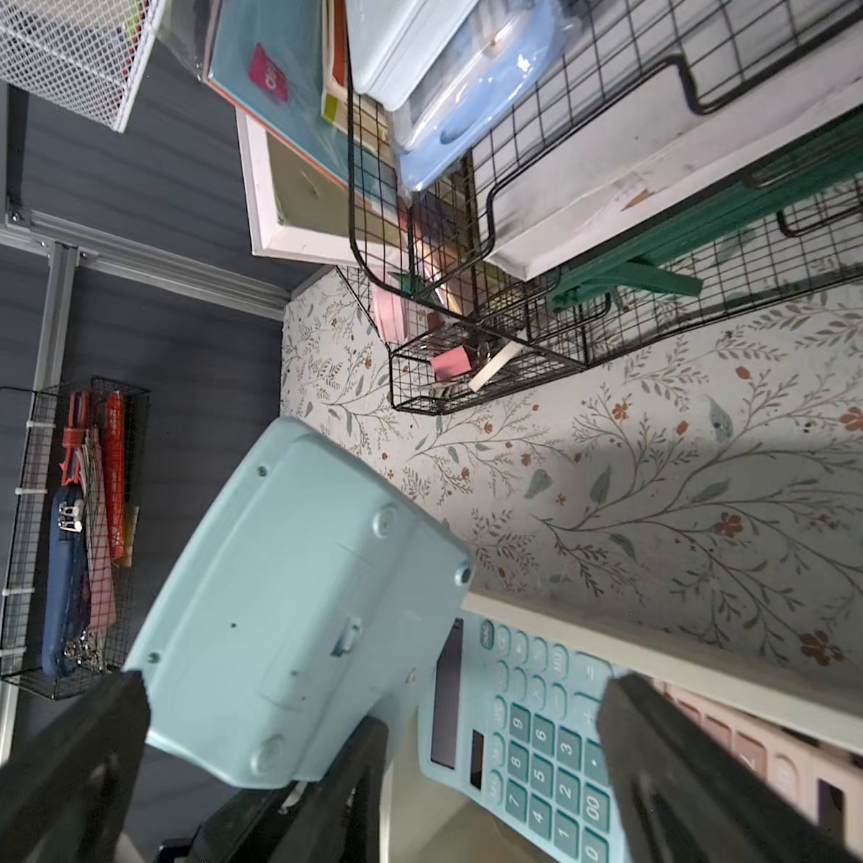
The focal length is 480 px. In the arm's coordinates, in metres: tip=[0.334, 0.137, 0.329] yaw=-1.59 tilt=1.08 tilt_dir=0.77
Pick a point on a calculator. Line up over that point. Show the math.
Calculator: pixel (510, 696)
Where the gripper would land: (824, 590)
Error right in the picture ~ -0.145 m
Error up in the picture ~ -0.070 m
Picture right, in the arm's axes = (cos(yaw), sin(yaw)) = (cos(-1.59), sin(-1.59)) = (-0.019, -1.000)
Picture up, in the arm's axes = (-sin(yaw), cos(yaw)) = (1.000, -0.019)
Move = error right * picture right + error up * picture up = -0.145 * (-0.019, -1.000) + (-0.070) * (1.000, -0.019) = (-0.067, 0.146) m
New position = tip + move = (0.334, 0.137) + (-0.067, 0.146) = (0.267, 0.283) m
Length of the move = sqrt((-0.067)**2 + 0.146**2) = 0.161 m
Lined up before the move (within 0.02 m)? 0.161 >= 0.02, so no
